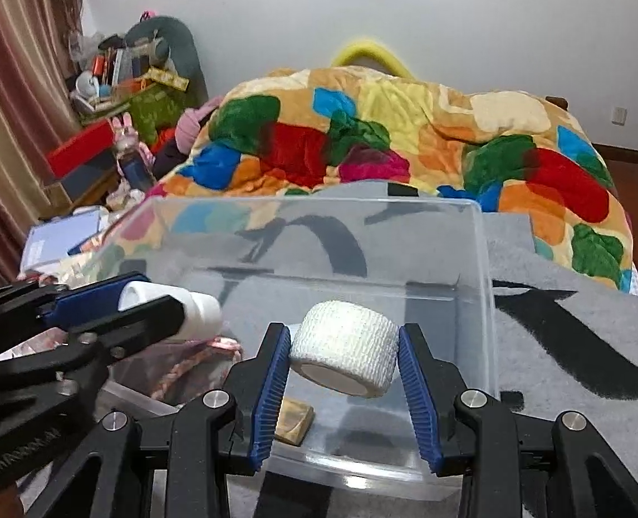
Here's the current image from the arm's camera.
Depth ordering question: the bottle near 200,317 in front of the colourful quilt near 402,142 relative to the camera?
Yes
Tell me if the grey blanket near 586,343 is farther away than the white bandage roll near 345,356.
Yes
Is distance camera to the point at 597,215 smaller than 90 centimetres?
Yes
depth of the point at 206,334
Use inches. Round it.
About 7 inches.
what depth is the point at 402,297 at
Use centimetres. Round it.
24 centimetres, roughly.
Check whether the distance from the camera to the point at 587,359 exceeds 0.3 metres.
No
